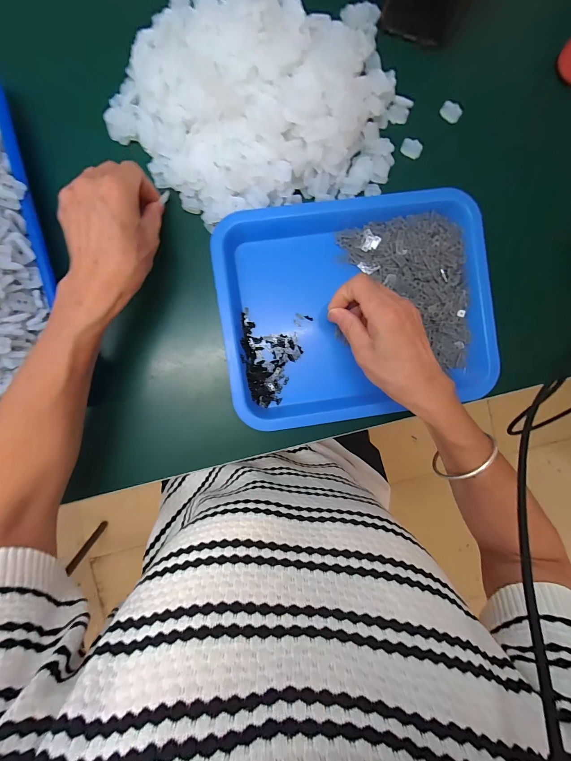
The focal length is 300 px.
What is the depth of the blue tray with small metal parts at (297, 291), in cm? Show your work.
Opposite edges: (220, 325), (490, 291)
Real span: about 29.6 cm
Apparent span = sqrt((490 - 220)^2 + (325 - 291)^2) = 272 px
Distance from the camera = focal length * real span / apparent span = 300 * 29.6 / 272 = 32.6 cm
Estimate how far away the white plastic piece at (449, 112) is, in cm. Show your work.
Opposite edges: (457, 103), (445, 121)
Real span: about 2.5 cm
Apparent span = sqrt((457 - 445)^2 + (121 - 103)^2) = 22 px
Distance from the camera = focal length * real span / apparent span = 300 * 2.5 / 22 = 34.1 cm
